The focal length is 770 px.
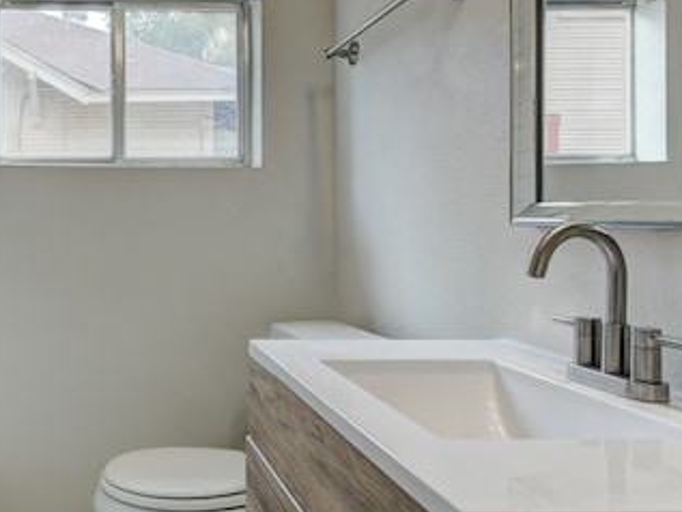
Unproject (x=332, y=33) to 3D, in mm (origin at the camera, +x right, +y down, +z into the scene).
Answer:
(-29, -717, 2445)

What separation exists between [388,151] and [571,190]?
80 cm

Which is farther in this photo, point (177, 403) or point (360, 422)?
point (177, 403)

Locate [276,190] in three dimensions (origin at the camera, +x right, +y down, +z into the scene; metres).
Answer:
(-0.21, -0.21, 2.45)

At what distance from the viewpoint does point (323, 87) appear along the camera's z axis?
2461 millimetres

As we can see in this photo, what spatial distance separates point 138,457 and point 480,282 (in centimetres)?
99

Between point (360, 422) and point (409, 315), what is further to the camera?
point (409, 315)

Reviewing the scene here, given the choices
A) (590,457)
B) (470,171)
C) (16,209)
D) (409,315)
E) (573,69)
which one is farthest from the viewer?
(16,209)

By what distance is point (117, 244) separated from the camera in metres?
2.33

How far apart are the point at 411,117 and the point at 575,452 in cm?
118

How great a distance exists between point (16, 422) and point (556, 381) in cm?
179

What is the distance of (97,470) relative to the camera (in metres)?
2.35

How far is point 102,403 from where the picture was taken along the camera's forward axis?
2.35m

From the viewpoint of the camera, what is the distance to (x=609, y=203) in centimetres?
117

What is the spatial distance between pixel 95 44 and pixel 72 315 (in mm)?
877

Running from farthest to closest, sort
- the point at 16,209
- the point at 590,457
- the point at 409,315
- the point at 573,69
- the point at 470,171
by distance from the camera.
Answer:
the point at 16,209 → the point at 409,315 → the point at 470,171 → the point at 573,69 → the point at 590,457

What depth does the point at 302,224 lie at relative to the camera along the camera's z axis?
8.11 feet

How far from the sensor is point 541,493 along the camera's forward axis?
0.64m

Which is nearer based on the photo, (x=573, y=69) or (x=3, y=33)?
(x=573, y=69)

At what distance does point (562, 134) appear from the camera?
50.5 inches

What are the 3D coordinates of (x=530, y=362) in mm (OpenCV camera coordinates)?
(281, 159, 1255)

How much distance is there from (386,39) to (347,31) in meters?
0.38

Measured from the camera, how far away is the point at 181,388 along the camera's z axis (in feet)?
7.88
